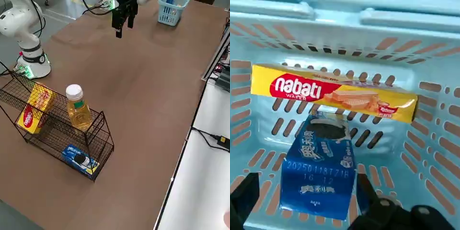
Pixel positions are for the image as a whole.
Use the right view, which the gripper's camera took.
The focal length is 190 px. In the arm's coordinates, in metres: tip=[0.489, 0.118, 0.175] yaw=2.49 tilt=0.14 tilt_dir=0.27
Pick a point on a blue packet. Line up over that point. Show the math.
Blue packet: at (320, 168)
Going straight down, the gripper lands at: (308, 177)
Error right in the image ≈ 0.010 m
Error up in the image ≈ 0.009 m
Image right, in the arm's axes = (cos(yaw), sin(yaw)) = (cos(2.49), sin(2.49)) = (-0.795, 0.606)
Image up, in the arm's axes = (-sin(yaw), cos(yaw)) = (-0.606, -0.795)
Move = error right × image right + error up × image up = 0.010 × (-0.795, 0.606) + 0.009 × (-0.606, -0.795) = (-0.013, -0.001) m
New position = tip + move = (0.489, 0.118) + (-0.013, -0.001) = (0.476, 0.117) m
Length of the move = √((-0.013)² + (-0.001)²) = 0.013 m
Lined up before moving (within 0.02 m)? 0.013 < 0.02, so yes
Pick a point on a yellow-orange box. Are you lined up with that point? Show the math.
Yellow-orange box: at (332, 93)
Going straight down, the gripper lands at: (308, 177)
Error right in the image ≈ 0.018 m
Error up in the image ≈ 0.063 m
Image right, in the arm's axes = (cos(yaw), sin(yaw)) = (cos(2.49), sin(2.49)) = (-0.795, 0.606)
Image up, in the arm's axes = (-sin(yaw), cos(yaw)) = (-0.606, -0.795)
Move = error right × image right + error up × image up = 0.018 × (-0.795, 0.606) + 0.063 × (-0.606, -0.795) = (-0.052, -0.039) m
New position = tip + move = (0.489, 0.118) + (-0.052, -0.039) = (0.437, 0.079) m
Length of the move = √((-0.052)² + (-0.039)²) = 0.065 m
Lined up (within 0.02 m)? 0.065 ≥ 0.02, so no
